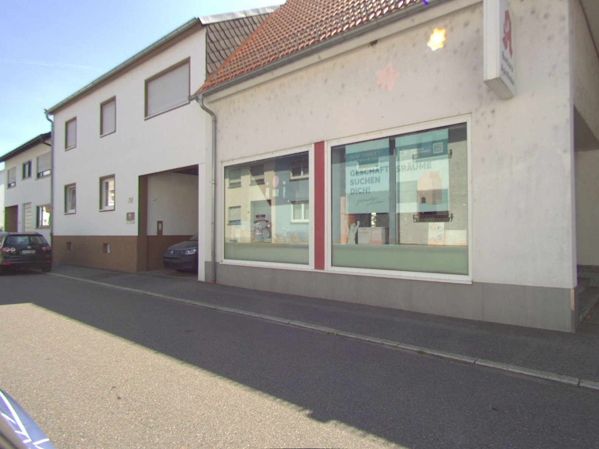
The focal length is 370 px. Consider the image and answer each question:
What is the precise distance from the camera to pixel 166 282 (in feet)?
36.7

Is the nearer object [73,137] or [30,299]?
[30,299]

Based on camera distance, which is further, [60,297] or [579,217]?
[60,297]

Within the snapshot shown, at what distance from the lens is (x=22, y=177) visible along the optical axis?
79.5 ft

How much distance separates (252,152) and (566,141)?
6569 mm

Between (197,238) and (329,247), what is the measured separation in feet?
23.1

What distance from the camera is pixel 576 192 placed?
5191 millimetres

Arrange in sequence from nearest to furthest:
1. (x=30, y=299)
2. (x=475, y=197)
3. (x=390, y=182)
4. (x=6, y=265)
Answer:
(x=475, y=197) < (x=390, y=182) < (x=30, y=299) < (x=6, y=265)

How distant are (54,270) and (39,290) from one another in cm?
685

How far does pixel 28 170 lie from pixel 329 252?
77.0 ft

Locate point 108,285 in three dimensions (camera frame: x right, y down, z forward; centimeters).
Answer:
(-578, 179, 1144)

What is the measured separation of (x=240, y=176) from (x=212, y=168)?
83cm

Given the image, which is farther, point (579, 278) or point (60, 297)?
point (60, 297)

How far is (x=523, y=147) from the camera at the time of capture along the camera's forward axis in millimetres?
5554

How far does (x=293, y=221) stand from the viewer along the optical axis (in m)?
9.45

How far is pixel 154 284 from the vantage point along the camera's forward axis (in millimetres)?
11150

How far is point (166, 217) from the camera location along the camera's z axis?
14313 mm

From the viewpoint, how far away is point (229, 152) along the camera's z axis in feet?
33.1

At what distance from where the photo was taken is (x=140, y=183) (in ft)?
44.1

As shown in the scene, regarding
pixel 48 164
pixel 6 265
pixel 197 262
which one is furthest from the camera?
pixel 48 164

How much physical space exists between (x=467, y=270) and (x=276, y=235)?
16.6 ft

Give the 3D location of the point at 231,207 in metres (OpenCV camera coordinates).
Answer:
(-1.92, -0.47, 10.64)

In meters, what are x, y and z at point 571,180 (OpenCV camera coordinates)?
(3.82, -0.59, 5.17)
